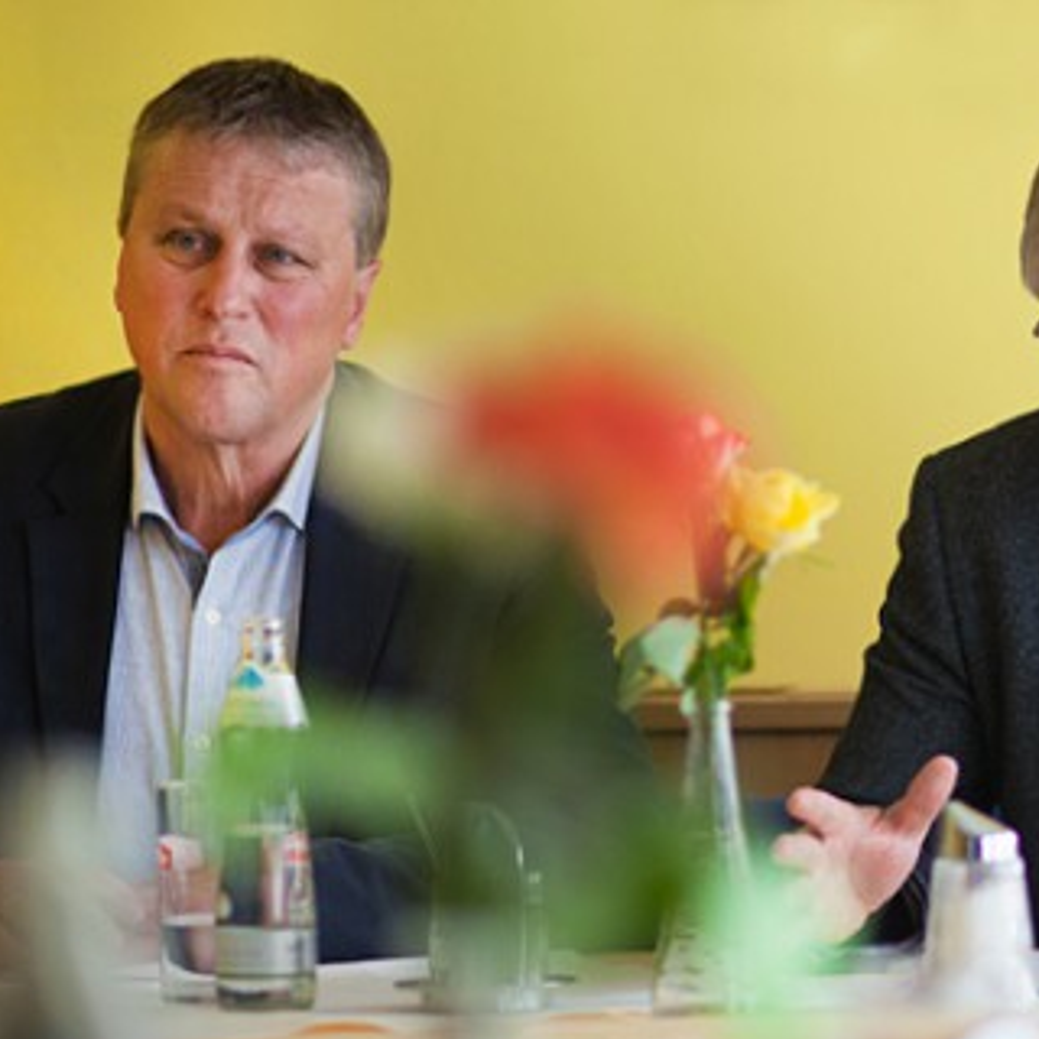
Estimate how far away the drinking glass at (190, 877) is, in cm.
314.3
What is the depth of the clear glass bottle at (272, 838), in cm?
309.4
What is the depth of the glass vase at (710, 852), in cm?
301.5
